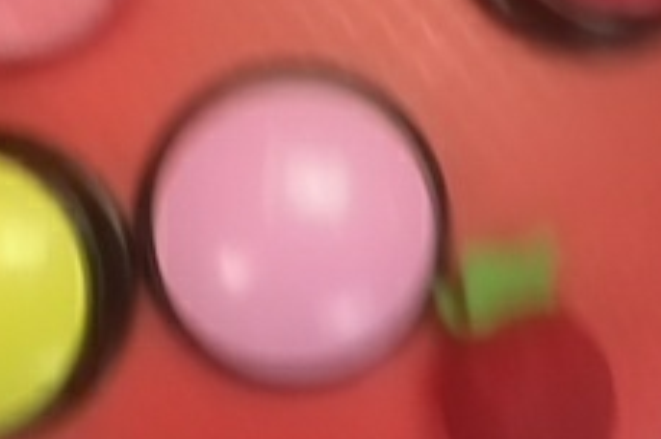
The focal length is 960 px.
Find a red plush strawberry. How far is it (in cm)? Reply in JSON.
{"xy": [526, 379], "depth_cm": 24.5}
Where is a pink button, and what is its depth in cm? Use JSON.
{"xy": [295, 192], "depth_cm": 24.0}
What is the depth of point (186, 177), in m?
0.241
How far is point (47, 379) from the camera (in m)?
0.242
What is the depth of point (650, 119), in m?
0.281
